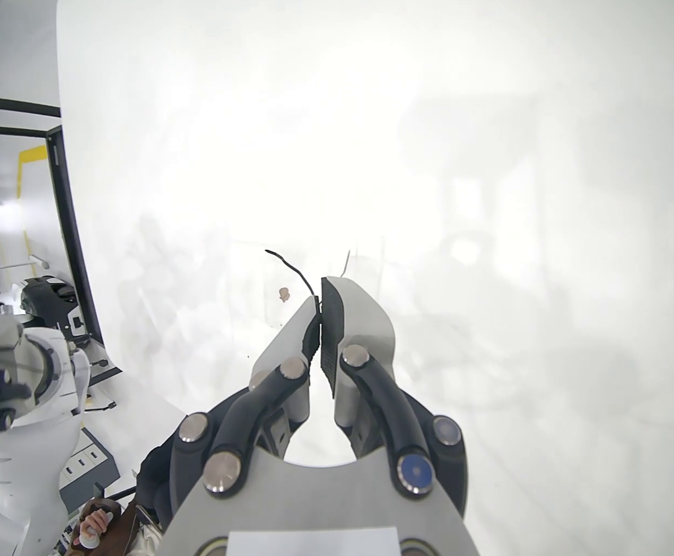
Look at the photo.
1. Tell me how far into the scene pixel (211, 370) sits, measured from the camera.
Pixel (211, 370) sits about 32.1 cm away.
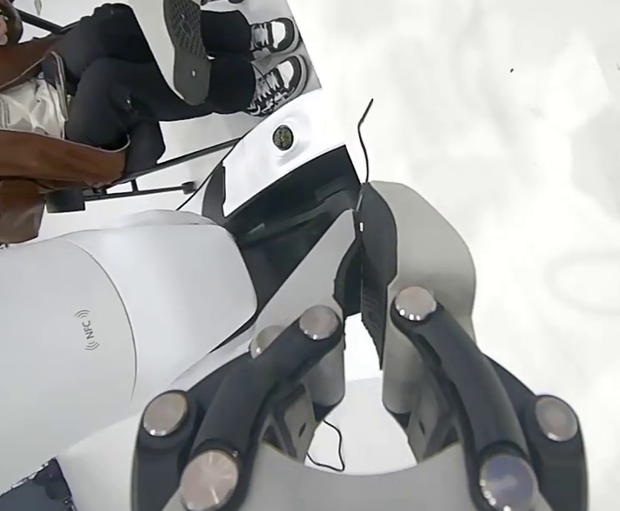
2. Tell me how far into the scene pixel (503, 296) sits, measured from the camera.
Pixel (503, 296) sits about 29.3 cm away.
